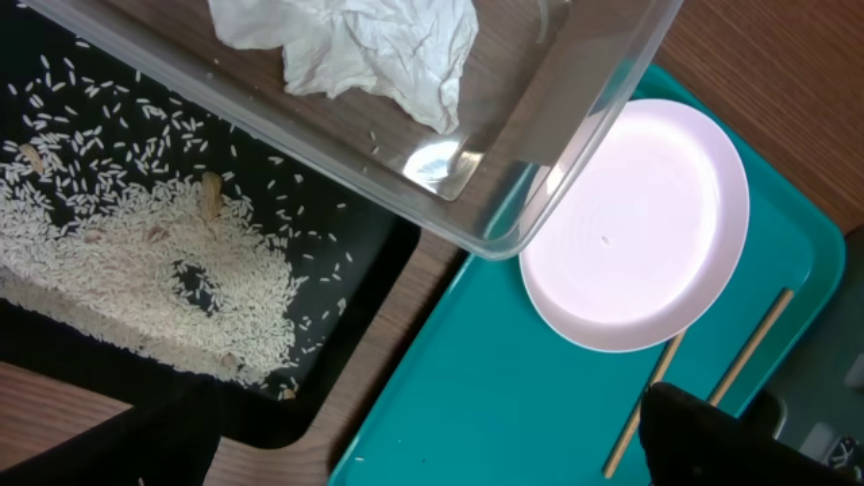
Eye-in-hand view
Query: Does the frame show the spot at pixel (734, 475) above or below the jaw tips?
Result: In the frame, the spot at pixel (734, 475) is below the jaw tips.
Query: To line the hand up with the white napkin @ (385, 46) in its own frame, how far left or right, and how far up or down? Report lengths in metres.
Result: To line the gripper up with the white napkin @ (385, 46) in its own frame, it should move 0.028 metres to the left and 0.064 metres up.
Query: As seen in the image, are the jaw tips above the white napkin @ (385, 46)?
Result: No.
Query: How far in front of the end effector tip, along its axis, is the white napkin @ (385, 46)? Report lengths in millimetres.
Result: Roughly 217 millimetres ahead of the tips.
